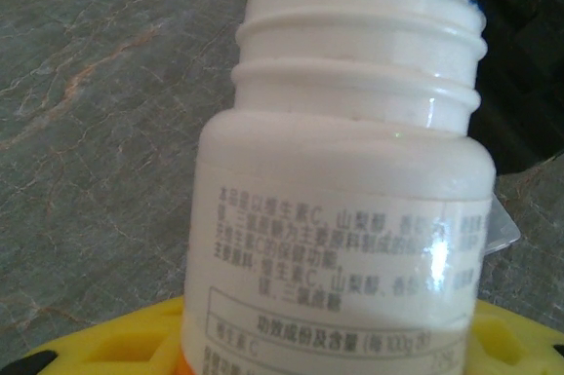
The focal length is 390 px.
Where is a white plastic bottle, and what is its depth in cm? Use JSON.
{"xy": [342, 209], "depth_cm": 4.9}
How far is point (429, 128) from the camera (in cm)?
5.4
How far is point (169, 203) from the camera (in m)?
0.207
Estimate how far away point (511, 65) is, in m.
0.133
